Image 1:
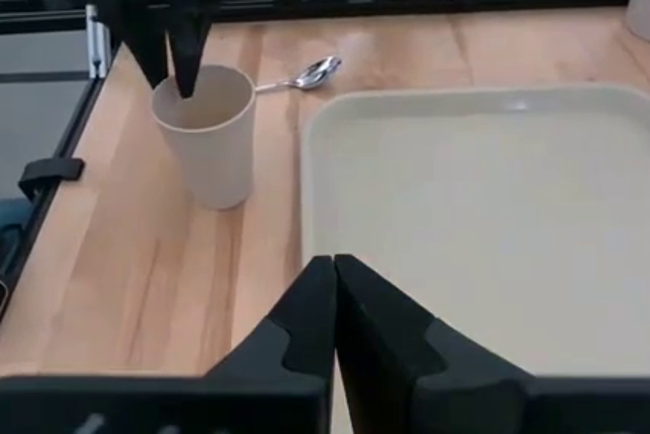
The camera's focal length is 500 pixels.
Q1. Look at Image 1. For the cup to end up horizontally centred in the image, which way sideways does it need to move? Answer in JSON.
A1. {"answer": "right"}

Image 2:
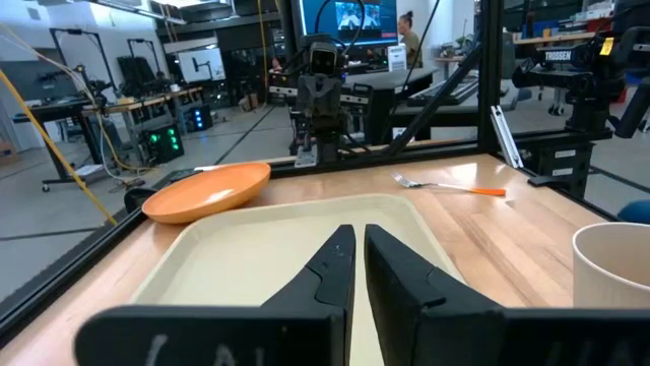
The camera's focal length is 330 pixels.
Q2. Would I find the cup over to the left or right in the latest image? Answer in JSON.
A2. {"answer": "right"}

